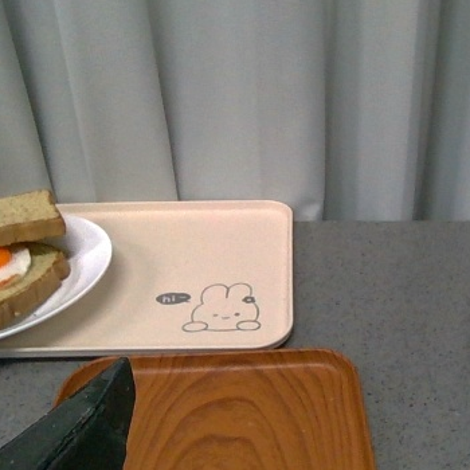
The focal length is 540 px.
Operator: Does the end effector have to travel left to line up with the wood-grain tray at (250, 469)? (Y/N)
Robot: Y
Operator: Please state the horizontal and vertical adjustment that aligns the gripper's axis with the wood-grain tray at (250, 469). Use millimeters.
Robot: 41 millimeters left, 228 millimeters down
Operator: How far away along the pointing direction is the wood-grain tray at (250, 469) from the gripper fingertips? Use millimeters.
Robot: 154 millimeters
